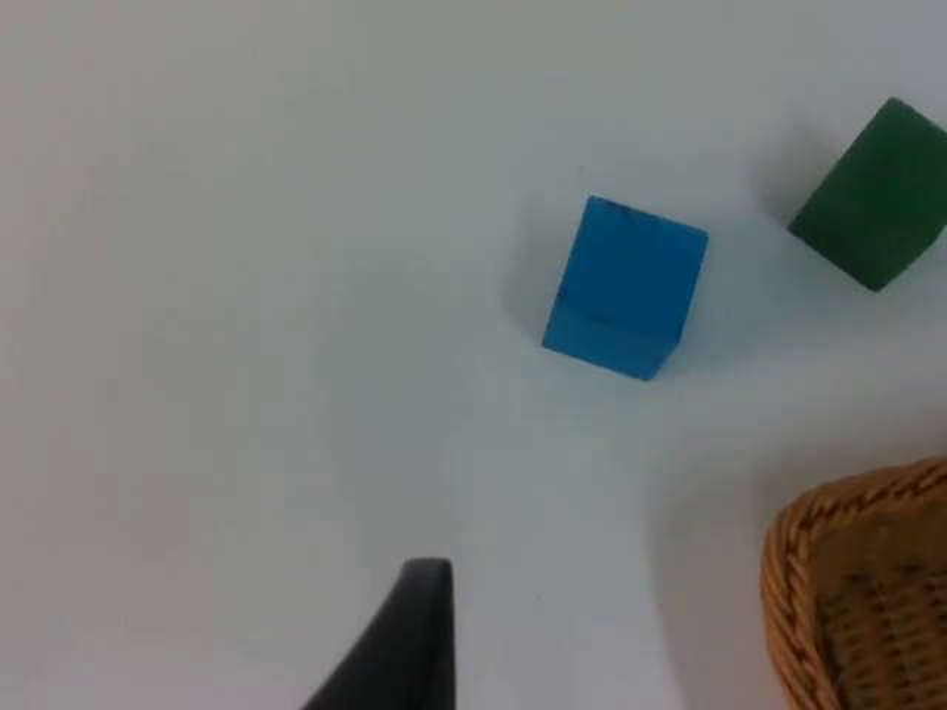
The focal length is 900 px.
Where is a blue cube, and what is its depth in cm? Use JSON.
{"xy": [629, 280], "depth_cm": 34.7}
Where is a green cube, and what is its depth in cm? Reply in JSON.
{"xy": [876, 213], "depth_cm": 36.5}
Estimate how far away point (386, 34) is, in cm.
44.3
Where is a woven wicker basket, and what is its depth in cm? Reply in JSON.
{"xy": [853, 583], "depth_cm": 34.8}
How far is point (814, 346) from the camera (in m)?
0.392
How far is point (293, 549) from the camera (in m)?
0.356
